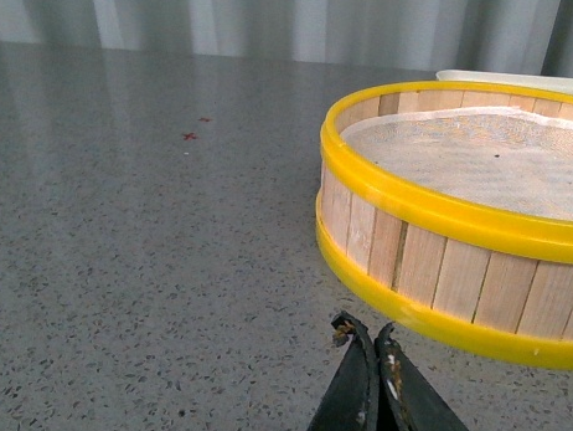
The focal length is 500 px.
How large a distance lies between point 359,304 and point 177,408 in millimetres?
98

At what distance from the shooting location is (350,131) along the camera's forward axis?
313 millimetres

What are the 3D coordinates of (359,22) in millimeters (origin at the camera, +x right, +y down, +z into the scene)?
(105, -276, 724)

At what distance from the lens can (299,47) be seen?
29.12 inches

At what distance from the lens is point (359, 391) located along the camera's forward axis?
77 mm

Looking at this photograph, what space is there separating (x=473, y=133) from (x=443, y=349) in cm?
20.7

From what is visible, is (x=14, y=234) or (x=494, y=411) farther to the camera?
(x=14, y=234)

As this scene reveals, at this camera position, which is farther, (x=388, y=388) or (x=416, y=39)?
(x=416, y=39)

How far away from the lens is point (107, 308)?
0.23 m

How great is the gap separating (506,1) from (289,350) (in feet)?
2.10

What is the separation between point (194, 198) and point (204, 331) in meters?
0.13

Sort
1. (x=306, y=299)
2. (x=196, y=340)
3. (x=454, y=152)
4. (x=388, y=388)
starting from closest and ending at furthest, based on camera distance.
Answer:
(x=388, y=388), (x=196, y=340), (x=306, y=299), (x=454, y=152)

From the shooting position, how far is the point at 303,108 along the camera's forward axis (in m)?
0.53

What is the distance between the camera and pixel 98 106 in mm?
514

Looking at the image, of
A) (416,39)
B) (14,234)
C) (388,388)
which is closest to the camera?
(388,388)

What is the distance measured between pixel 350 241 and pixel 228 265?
0.223 feet

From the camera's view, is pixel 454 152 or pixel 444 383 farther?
pixel 454 152

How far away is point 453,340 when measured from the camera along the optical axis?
0.21 m

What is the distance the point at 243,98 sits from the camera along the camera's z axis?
562mm

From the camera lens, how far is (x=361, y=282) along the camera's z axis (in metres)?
0.23

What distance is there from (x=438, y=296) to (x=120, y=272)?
0.518 feet

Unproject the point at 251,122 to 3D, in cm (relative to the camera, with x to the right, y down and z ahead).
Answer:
(-3.3, -8.8, 48.2)

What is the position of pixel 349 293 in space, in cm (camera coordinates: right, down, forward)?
(3.1, 3.9, 24.5)
